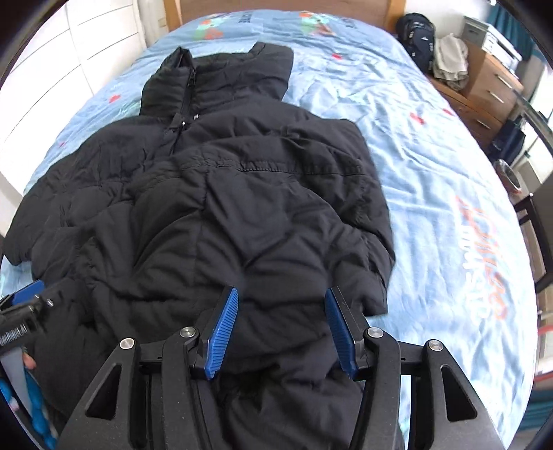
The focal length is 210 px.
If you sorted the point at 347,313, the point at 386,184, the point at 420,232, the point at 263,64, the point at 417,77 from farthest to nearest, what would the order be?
the point at 417,77, the point at 263,64, the point at 386,184, the point at 420,232, the point at 347,313

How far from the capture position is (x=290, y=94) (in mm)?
366

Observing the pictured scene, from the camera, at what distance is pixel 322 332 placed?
0.133m

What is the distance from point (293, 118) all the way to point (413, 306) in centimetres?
27.2

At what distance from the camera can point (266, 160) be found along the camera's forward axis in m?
0.177

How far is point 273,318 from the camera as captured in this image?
13.4cm

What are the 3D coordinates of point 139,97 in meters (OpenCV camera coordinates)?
(-0.393, -0.388, 0.405)

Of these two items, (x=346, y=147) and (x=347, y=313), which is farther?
(x=346, y=147)

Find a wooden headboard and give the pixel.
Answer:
[283, 5]

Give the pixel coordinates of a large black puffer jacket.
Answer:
(214,193)

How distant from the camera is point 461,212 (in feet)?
0.793

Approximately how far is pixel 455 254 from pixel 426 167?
6.05 inches

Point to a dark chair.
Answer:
[543, 245]

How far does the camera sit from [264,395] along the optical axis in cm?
12.0

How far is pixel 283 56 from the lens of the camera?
31.4cm

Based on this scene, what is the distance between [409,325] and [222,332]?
0.633ft

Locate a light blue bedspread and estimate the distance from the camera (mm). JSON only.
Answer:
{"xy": [431, 166], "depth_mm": 281}

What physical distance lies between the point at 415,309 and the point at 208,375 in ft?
0.703

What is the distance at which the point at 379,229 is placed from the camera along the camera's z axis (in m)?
0.167

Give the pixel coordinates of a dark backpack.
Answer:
(416, 35)

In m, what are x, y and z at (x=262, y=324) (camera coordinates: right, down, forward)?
(-0.012, 0.058, 0.133)

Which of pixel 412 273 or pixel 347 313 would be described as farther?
pixel 412 273
